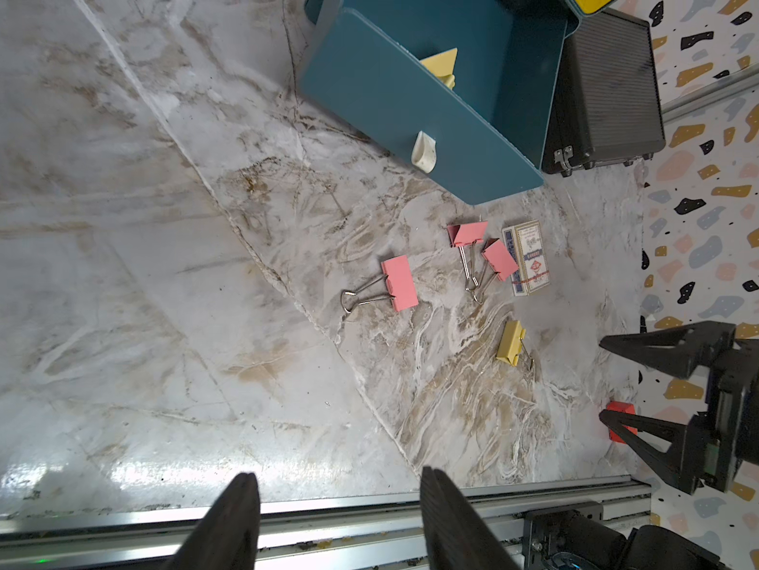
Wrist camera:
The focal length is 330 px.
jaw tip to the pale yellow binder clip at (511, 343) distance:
14.9 inches.
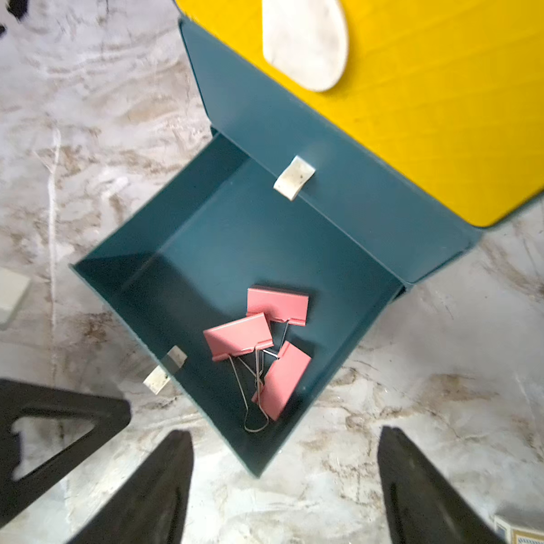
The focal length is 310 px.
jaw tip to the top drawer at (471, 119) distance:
4.2 inches.
